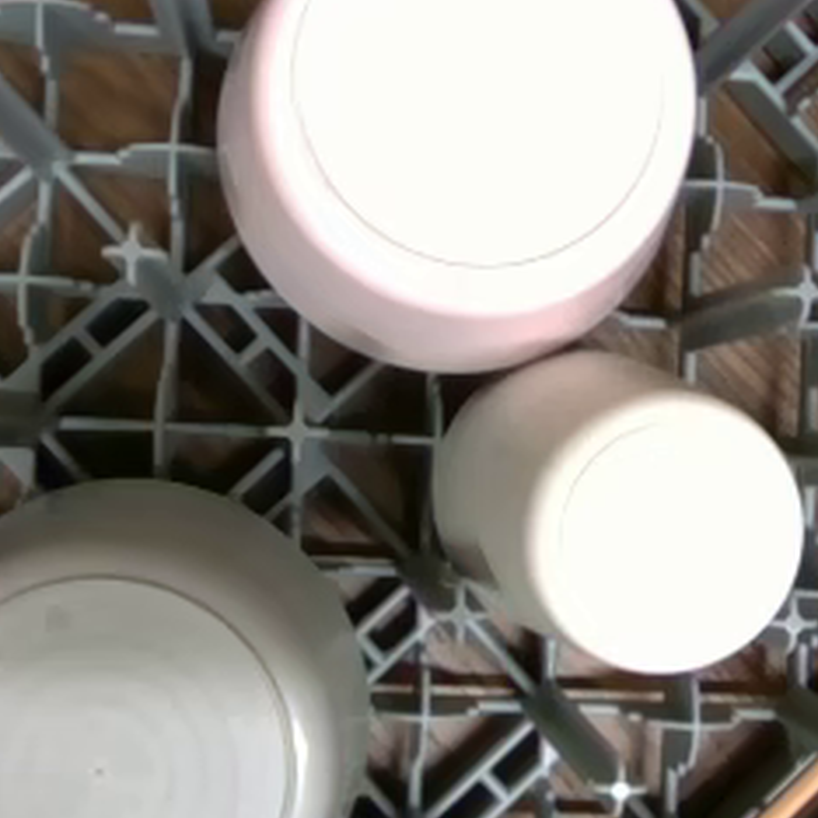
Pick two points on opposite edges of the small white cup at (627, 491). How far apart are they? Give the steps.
Physical size ≈ 5.5 cm
Edges: (562, 634), (678, 383)
Apparent size = √((678 − 562)² + (634 − 383)²) = 277 px
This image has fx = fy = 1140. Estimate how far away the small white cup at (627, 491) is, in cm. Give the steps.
Distance = focal length × physical size ÷ apparent size = 1140 × 5.5 ÷ 277 = 22.6 cm
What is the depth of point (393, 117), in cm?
24.2
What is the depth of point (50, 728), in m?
0.234
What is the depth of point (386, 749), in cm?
32.3
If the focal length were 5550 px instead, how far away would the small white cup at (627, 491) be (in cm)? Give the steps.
Distance = focal length × physical size ÷ apparent size = 5550 × 5.5 ÷ 277 = 110.2 cm
